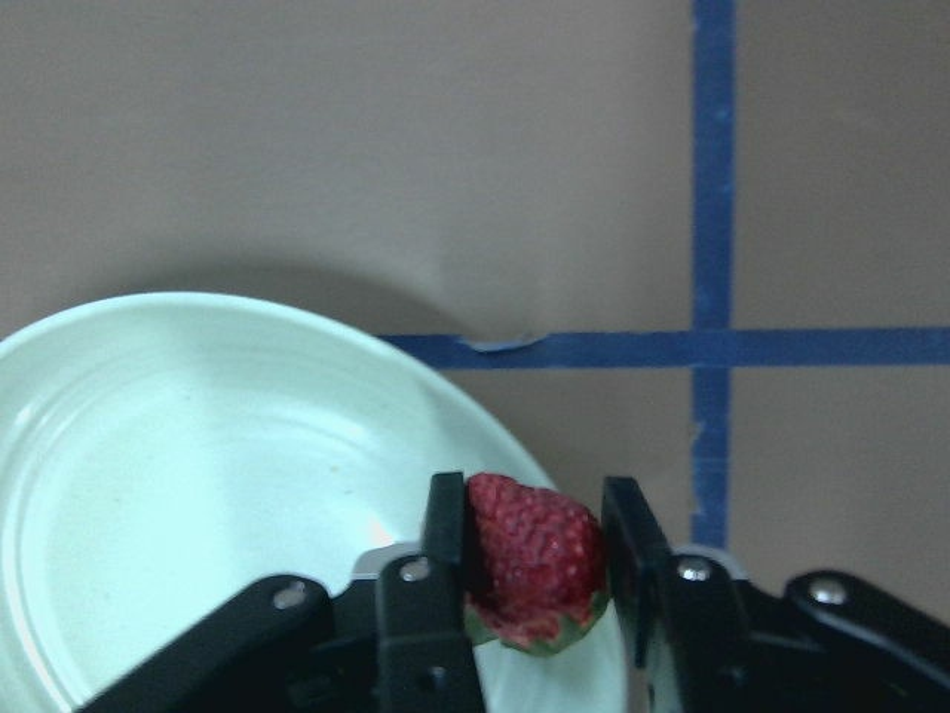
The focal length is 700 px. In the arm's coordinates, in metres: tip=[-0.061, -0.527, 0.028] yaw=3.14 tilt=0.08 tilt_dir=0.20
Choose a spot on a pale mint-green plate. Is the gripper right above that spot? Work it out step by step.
Pale mint-green plate: pixel (202, 444)
Going straight down, the gripper lands at: (537, 522)
Error right in the picture ~ -0.092 m
Error up in the picture ~ 0.008 m
Picture right, in the arm's axes = (cos(yaw), sin(yaw)) = (cos(3.14), sin(3.14)) = (-1.000, 0.002)
Picture up, in the arm's axes = (-sin(yaw), cos(yaw)) = (-0.002, -1.000)
Move = error right * picture right + error up * picture up = -0.092 * (-1.000, 0.002) + 0.008 * (-0.002, -1.000) = (0.092, -0.008) m
New position = tip + move = (-0.061, -0.527) + (0.092, -0.008) = (0.031, -0.535) m
Distance to move = sqrt(0.092**2 + (-0.008)**2) = 0.092 m
Lined up (within 0.02 m)? 0.092 >= 0.02, so no
